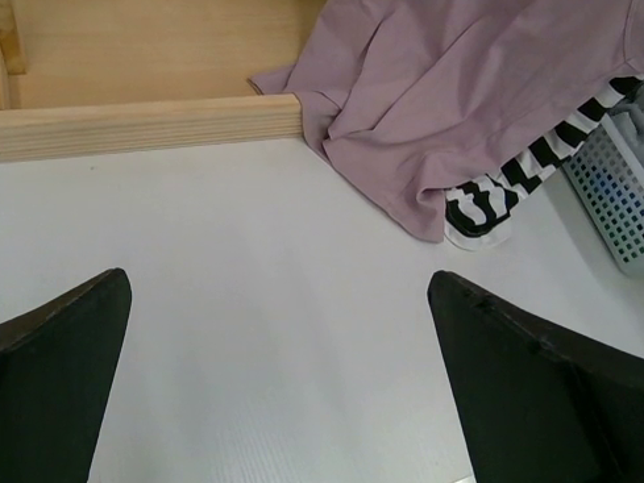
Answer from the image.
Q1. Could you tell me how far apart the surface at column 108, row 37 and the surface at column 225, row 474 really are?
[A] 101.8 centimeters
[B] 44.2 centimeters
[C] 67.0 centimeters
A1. [B] 44.2 centimeters

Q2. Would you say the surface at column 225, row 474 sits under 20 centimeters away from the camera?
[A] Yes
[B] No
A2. [B] No

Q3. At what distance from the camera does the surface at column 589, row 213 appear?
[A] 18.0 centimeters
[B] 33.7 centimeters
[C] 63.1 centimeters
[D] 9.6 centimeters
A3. [C] 63.1 centimeters

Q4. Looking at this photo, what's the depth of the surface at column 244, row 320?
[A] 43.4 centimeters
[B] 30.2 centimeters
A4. [A] 43.4 centimeters

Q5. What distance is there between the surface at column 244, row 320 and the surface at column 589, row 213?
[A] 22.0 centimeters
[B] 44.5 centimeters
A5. [B] 44.5 centimeters

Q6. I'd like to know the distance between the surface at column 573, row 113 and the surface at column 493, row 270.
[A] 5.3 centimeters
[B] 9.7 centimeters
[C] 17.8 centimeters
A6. [C] 17.8 centimeters

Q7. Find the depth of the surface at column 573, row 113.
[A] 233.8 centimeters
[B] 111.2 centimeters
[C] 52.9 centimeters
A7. [C] 52.9 centimeters

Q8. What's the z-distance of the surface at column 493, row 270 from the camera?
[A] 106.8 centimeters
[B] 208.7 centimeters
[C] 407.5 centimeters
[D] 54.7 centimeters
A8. [D] 54.7 centimeters

